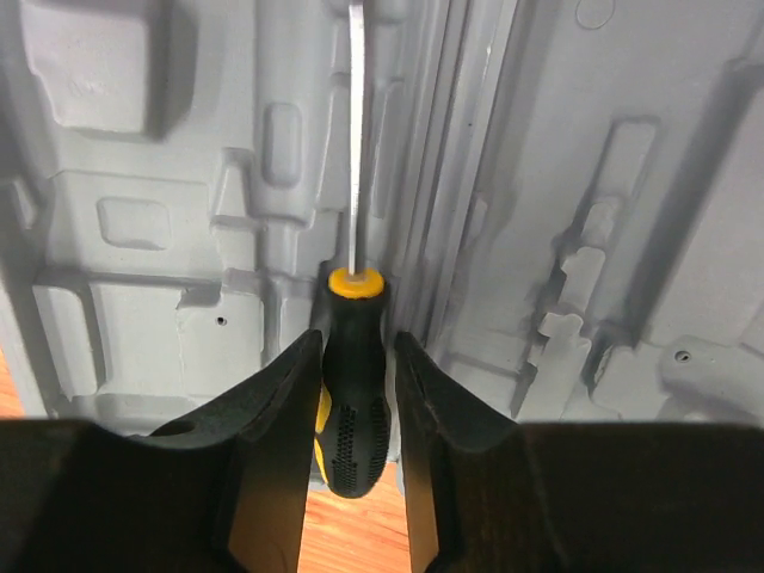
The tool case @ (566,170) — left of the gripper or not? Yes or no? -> No
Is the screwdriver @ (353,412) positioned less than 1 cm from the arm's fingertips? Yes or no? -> No
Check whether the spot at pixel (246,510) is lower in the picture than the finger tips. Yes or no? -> Yes.
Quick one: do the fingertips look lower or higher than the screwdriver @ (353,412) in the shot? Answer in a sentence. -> The fingertips are higher in the shot.
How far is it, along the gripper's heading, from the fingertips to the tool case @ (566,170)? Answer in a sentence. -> The forward distance from the fingertips along the approach axis to the tool case @ (566,170) is 25 mm.
